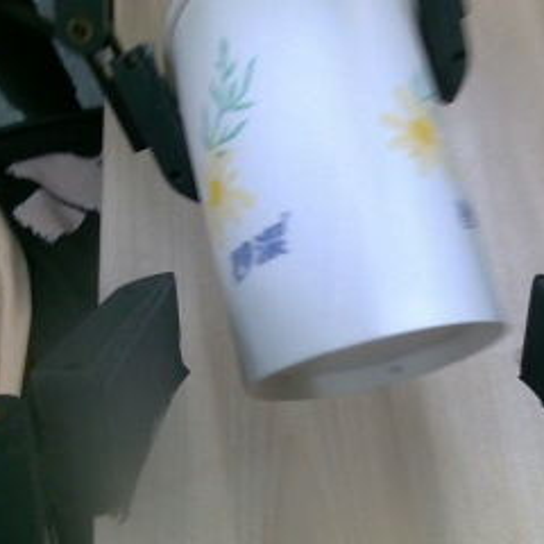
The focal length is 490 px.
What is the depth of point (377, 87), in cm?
9.0
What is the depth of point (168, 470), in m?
0.17
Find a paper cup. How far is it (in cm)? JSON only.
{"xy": [338, 218], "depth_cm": 8.2}
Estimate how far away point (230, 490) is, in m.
0.17
